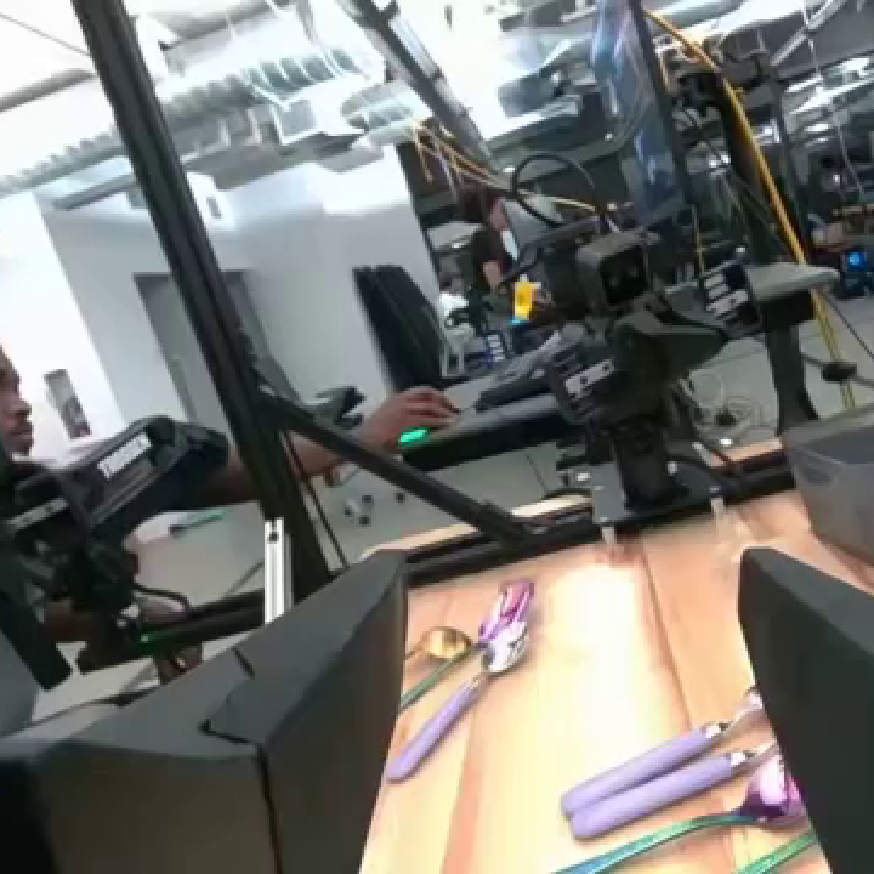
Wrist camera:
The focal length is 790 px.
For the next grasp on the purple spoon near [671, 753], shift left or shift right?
right

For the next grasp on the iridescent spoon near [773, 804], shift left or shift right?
right

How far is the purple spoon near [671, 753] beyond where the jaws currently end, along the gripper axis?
approximately 23.6 centimeters

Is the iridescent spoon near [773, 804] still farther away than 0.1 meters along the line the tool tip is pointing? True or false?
true

